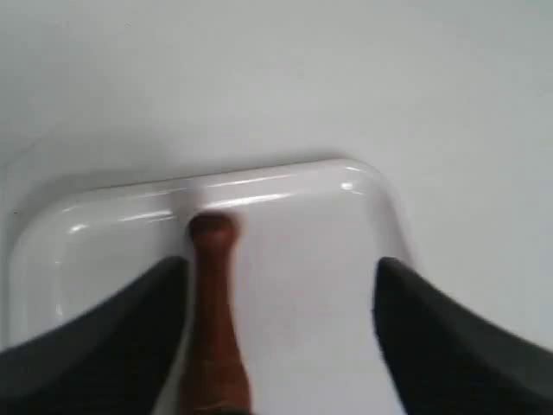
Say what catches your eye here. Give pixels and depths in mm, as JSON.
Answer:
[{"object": "tray", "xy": [302, 179], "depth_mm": 251}, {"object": "pestle", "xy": [213, 298], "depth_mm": 207}]

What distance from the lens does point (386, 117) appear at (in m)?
0.289

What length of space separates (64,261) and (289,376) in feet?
0.392

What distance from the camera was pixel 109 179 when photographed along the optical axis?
22.1cm

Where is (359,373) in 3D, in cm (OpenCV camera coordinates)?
(4.3, 9.2, 21.6)

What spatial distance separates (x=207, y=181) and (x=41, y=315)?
0.325 ft

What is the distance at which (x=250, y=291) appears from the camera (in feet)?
0.711

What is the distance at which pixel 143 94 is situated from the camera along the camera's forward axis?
24.6 cm

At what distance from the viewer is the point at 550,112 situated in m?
0.337

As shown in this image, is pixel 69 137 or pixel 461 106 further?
pixel 461 106

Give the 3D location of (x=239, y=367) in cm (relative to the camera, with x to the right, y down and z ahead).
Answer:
(-1.7, 8.2, 19.9)

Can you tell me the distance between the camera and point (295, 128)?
0.871 ft

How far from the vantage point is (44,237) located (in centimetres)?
20.1

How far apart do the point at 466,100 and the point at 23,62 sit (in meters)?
0.289

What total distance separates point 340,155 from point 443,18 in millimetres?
171

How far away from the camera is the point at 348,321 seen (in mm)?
225

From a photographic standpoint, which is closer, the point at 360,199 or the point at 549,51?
the point at 360,199
